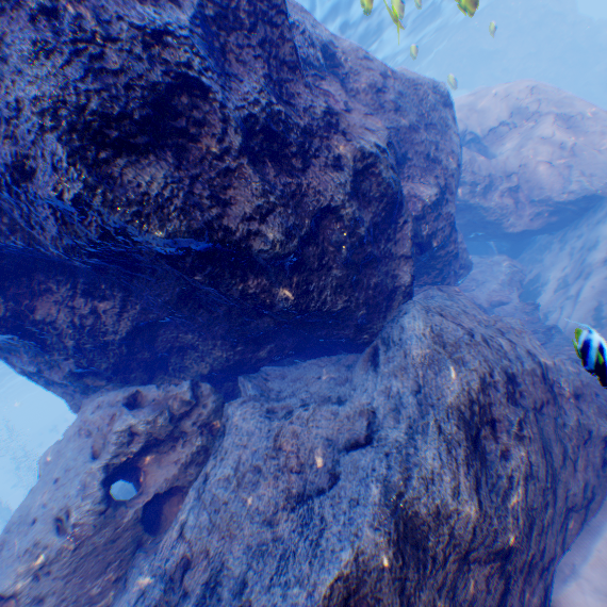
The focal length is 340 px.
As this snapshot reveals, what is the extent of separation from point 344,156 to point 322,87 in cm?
225

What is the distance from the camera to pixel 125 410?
475 cm

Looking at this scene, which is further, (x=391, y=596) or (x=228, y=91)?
(x=228, y=91)

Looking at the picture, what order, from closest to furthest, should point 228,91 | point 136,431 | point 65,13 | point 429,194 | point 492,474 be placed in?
1. point 65,13
2. point 228,91
3. point 492,474
4. point 136,431
5. point 429,194

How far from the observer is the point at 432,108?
7.58 meters

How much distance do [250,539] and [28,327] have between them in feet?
12.6

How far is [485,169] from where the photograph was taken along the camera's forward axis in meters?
10.4

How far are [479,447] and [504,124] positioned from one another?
12221 millimetres

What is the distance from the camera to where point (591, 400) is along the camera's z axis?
5.19 m

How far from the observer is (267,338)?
551cm

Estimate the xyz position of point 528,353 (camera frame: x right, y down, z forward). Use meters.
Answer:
(3.39, 0.75, 5.20)

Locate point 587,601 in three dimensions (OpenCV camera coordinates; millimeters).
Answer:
(3458, 3632, 4211)

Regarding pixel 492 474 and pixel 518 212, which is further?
pixel 518 212

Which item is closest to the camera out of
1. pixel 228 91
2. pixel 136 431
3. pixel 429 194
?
pixel 228 91

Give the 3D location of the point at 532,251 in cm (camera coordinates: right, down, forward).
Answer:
(773, -174, 1164)

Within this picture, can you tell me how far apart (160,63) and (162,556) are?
17.2ft

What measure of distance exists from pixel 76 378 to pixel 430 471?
5.34 meters

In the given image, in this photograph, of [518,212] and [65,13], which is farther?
[518,212]

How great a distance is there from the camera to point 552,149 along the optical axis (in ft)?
33.5

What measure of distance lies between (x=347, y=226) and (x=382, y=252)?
1166 millimetres

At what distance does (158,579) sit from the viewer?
12.7 ft

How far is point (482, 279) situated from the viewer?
37.0 ft

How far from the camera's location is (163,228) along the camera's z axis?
3008mm
